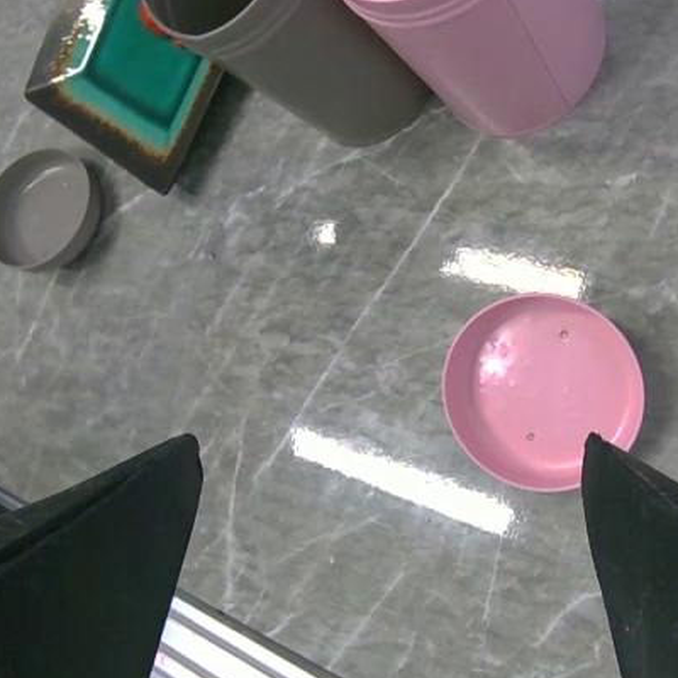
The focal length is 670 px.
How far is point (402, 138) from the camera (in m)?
0.45
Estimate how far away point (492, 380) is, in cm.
39.8
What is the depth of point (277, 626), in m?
0.47
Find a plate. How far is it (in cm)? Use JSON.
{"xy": [543, 373], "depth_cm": 38.6}
